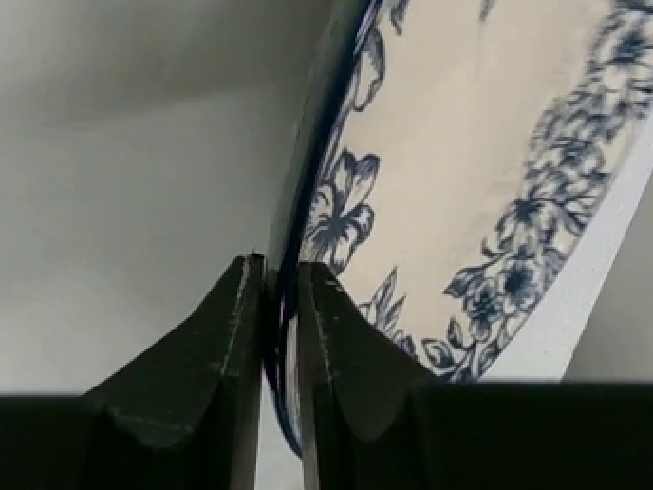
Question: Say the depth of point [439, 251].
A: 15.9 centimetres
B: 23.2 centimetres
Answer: B

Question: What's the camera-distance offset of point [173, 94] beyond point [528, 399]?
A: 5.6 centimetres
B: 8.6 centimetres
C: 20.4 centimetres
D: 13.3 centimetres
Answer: D

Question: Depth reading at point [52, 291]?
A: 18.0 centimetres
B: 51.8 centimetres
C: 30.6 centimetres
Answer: A

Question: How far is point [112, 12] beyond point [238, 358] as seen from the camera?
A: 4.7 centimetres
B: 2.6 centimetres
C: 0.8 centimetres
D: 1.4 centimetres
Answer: A

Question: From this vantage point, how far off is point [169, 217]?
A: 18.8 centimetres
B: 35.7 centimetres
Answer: A

